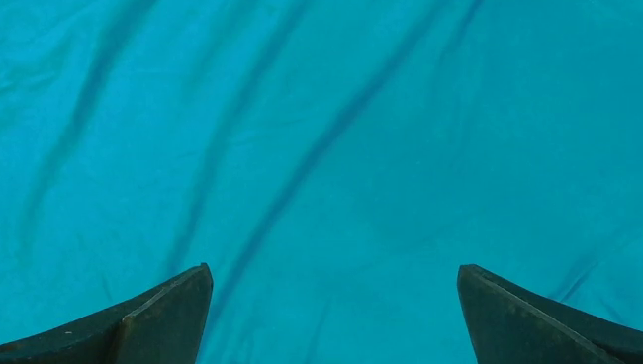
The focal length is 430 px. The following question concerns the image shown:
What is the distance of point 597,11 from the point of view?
245 mm

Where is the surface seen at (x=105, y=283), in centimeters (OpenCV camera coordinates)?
(-12.8, 6.0, 26.1)

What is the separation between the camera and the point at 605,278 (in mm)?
256

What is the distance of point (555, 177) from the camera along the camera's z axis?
0.25 m

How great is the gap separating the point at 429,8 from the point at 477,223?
0.13 metres

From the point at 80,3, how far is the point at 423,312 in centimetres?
27.2

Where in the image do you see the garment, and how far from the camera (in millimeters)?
(310, 101), 252 millimeters

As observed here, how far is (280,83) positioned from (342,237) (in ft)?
0.32

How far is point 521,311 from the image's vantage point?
0.09 m

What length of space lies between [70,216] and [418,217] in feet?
0.68

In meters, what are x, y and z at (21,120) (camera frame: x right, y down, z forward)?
(-0.176, -0.036, 0.256)

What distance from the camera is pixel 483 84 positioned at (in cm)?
24.9

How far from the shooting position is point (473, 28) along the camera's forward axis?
0.25m

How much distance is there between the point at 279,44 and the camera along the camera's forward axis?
25.0 centimetres

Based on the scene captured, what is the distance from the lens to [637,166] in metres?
0.25
